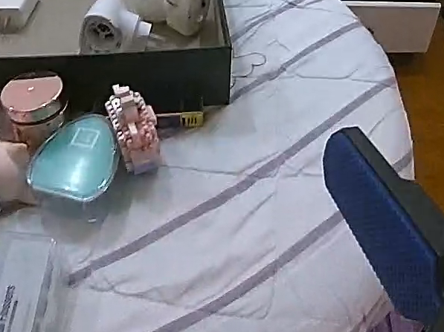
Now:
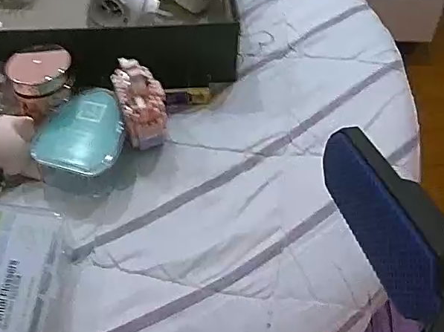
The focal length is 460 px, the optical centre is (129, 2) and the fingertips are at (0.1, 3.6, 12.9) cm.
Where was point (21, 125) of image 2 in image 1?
[15, 151]
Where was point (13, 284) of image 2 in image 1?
[11, 308]
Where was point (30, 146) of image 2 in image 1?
[25, 173]
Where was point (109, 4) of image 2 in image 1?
[102, 28]
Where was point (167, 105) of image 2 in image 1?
[160, 130]
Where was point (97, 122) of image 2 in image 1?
[91, 147]
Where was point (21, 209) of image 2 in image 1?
[18, 234]
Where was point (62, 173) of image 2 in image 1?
[57, 199]
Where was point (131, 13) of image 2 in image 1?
[123, 37]
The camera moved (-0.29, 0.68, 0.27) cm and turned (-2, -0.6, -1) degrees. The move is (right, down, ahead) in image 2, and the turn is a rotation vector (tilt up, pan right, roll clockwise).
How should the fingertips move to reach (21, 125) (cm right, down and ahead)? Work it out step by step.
Match in image 1: (15, 151)
Lens distortion: too large to triangulate
Depth by eye ~ 27.7 cm
Right of the camera ~ -6.8 cm
Down from the camera ~ 7.7 cm
From the fingertips = (right, down, depth) - fingertips = (-6.8, 7.7, 27.7) - (0.1, 3.6, 12.9) = (-6.9, 4.1, 14.8) cm
Between the fingers? no
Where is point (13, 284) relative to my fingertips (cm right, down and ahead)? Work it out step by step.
Match in image 1: (11, 308)
Lens distortion: too large to triangulate
Depth by eye ~ 18.9 cm
Right of the camera ~ -5.6 cm
Down from the camera ~ 13.8 cm
From the fingertips = (right, down, depth) - fingertips = (-5.6, 13.8, 18.9) - (0.1, 3.6, 12.9) = (-5.7, 10.2, 6.0) cm
Between the fingers? no
